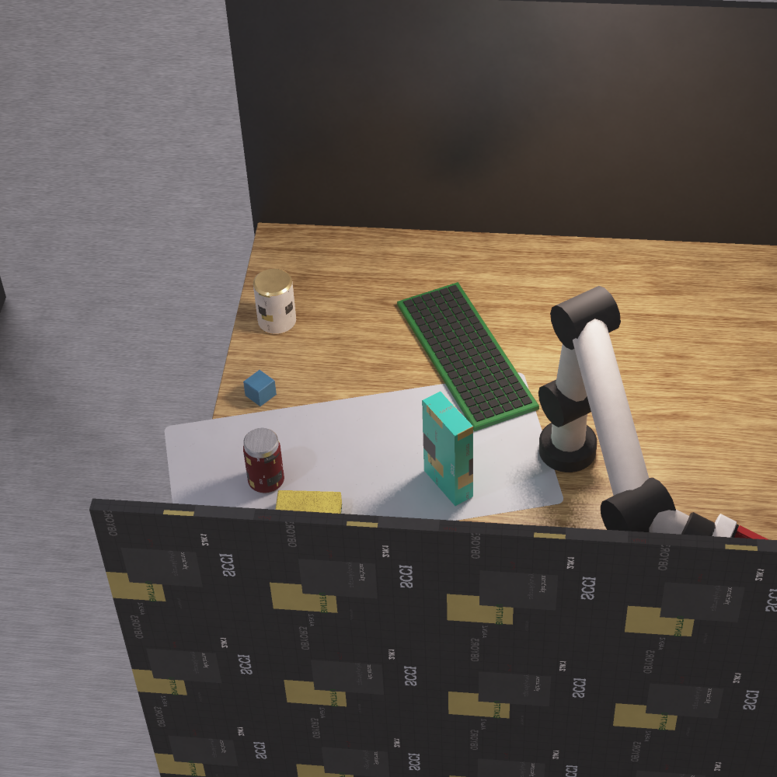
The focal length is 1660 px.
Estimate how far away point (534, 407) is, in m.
3.03
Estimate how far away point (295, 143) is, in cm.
324.9
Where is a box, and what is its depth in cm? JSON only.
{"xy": [447, 447], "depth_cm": 280.5}
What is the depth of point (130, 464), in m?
3.78
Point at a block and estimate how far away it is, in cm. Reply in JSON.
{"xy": [259, 388], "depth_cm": 304.4}
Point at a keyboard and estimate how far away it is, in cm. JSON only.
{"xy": [467, 357], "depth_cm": 311.2}
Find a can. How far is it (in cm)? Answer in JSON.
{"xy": [274, 301], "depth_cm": 312.4}
